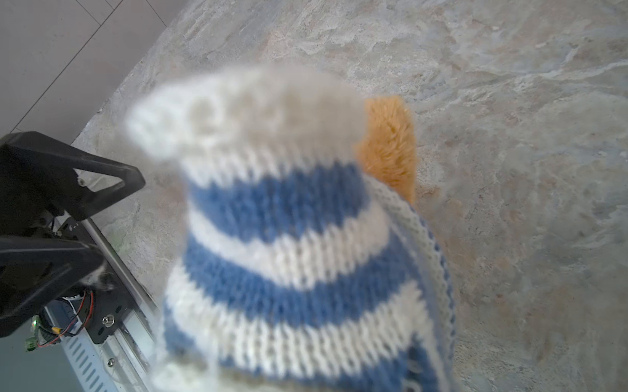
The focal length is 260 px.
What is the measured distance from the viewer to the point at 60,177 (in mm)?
177

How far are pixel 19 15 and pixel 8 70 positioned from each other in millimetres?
85

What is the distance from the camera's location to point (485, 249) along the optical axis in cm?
27.0

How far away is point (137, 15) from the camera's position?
53.2 cm

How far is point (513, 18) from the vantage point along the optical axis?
35.7cm

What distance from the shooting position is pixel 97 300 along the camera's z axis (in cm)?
33.1

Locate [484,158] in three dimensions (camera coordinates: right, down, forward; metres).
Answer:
(0.188, -0.037, 0.303)

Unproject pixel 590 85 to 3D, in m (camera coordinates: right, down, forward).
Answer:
(0.294, -0.108, 0.307)

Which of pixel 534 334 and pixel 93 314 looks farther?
pixel 93 314

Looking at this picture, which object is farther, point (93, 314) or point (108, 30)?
point (108, 30)

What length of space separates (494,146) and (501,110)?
44 mm

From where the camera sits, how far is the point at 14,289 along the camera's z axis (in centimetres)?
13.5

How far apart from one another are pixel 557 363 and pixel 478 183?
0.17 meters

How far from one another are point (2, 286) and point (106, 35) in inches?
21.61

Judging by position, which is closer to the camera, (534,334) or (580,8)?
(534,334)

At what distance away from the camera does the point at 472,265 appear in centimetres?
26.7

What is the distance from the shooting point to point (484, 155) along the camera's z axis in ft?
1.00

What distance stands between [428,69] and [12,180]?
0.42 metres

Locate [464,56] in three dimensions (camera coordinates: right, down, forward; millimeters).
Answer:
(186, -161, 352)

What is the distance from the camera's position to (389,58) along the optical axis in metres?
0.38

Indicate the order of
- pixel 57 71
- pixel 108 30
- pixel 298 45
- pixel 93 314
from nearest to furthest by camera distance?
1. pixel 93 314
2. pixel 298 45
3. pixel 57 71
4. pixel 108 30

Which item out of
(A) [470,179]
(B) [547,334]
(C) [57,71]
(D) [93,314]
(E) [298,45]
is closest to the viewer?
(B) [547,334]

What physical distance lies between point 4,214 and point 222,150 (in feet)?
0.72
